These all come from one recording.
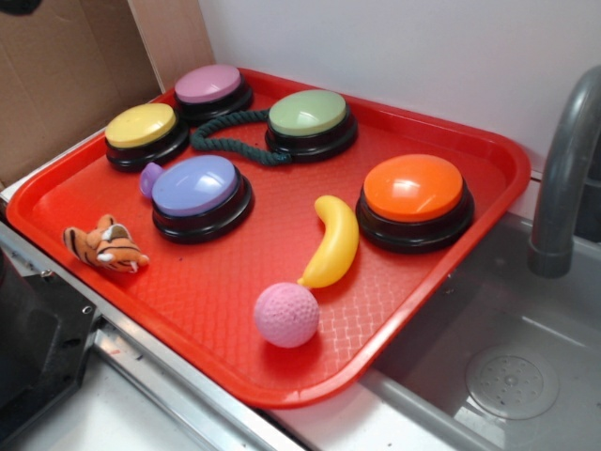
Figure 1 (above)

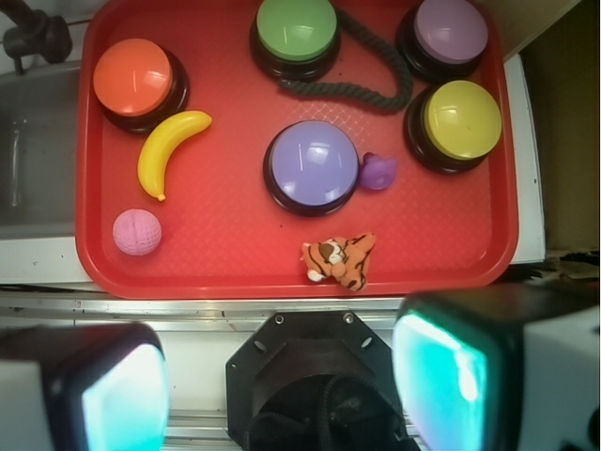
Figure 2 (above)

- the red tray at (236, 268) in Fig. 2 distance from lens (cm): 29.2
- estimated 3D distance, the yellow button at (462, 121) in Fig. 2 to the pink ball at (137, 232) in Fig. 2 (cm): 30.3
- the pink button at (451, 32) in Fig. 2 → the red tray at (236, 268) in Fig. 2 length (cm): 30.5
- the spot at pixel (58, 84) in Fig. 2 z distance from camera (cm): 30.0
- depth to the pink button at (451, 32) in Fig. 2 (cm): 27.9
